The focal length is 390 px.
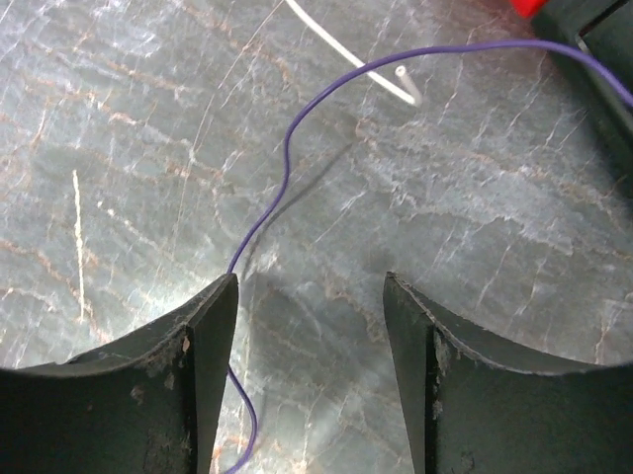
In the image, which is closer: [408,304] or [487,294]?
[408,304]

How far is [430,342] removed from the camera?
91mm

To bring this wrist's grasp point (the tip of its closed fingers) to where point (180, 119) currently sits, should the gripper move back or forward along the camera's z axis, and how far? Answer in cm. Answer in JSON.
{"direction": "forward", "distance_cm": 2.3}

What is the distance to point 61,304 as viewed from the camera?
0.17 m

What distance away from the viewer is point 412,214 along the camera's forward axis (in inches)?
6.08

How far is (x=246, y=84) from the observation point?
0.555ft

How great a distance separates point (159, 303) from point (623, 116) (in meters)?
0.18

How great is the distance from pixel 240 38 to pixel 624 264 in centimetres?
18.1

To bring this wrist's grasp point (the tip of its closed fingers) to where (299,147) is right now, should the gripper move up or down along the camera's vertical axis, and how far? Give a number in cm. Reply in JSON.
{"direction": "up", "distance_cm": 5.6}

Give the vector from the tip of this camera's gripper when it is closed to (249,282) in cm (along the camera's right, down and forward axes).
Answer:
(-2.5, 0.1, 1.2)

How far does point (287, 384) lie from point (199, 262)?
0.06 meters

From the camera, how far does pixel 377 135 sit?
159 millimetres

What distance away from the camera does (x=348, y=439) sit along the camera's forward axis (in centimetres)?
15.0

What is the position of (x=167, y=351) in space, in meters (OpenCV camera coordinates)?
(-0.031, 0.024, 0.080)

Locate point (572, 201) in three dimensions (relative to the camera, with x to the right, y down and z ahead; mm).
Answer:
(99, -14, 147)

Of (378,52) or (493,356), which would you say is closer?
(493,356)

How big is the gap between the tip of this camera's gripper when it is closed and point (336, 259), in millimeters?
16

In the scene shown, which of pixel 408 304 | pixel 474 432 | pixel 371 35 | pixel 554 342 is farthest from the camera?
pixel 371 35

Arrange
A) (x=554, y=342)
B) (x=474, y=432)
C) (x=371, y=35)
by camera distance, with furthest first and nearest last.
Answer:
(x=371, y=35), (x=554, y=342), (x=474, y=432)

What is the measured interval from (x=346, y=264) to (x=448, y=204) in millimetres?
47

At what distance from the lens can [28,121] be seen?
183mm

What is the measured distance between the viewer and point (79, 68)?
0.18m

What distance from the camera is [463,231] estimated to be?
151mm

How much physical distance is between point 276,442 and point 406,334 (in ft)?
0.26

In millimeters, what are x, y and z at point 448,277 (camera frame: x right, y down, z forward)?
(52, 16, 150)

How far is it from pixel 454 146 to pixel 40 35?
7.95 inches

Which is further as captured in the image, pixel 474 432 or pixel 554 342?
pixel 554 342
